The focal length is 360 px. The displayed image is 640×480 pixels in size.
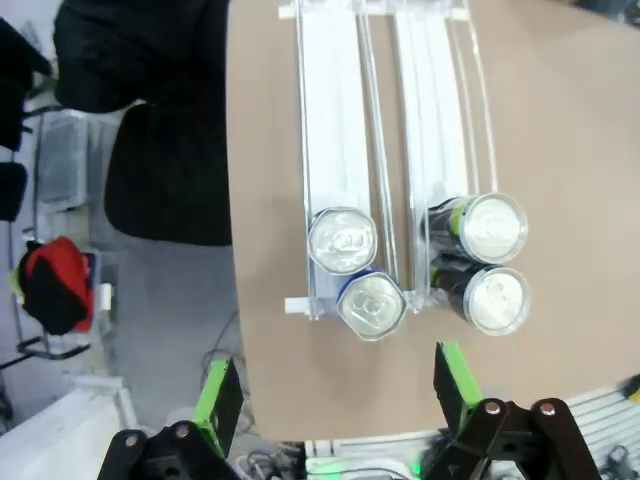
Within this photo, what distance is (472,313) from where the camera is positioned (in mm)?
259

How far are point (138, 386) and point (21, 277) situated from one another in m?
0.678

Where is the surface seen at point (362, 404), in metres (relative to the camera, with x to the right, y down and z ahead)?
(0.052, 0.194, 0.414)

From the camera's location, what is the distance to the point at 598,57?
1.259 feet

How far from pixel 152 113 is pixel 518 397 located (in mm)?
1051

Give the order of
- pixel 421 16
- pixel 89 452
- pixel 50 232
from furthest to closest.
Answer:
pixel 50 232 > pixel 89 452 > pixel 421 16

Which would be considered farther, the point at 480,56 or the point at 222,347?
the point at 222,347

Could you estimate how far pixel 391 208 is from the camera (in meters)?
0.401

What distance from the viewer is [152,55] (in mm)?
708

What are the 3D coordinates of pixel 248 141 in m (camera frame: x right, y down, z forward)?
(-0.083, -0.121, 0.404)

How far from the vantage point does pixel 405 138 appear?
39.7 centimetres

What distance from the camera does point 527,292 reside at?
256 millimetres

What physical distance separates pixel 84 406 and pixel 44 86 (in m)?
1.438

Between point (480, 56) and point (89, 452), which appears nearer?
point (480, 56)

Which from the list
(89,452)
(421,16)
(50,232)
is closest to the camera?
(421,16)

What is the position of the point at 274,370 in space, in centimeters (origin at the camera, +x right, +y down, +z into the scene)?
(-5.4, 15.0, 41.5)

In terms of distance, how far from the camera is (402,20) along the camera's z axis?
1.279ft

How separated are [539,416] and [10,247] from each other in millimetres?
1888

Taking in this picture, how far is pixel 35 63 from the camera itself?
106.4 cm

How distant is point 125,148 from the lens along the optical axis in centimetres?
90.5

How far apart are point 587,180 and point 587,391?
307 millimetres

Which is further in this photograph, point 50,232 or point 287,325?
point 50,232

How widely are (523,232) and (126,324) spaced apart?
1.492 meters
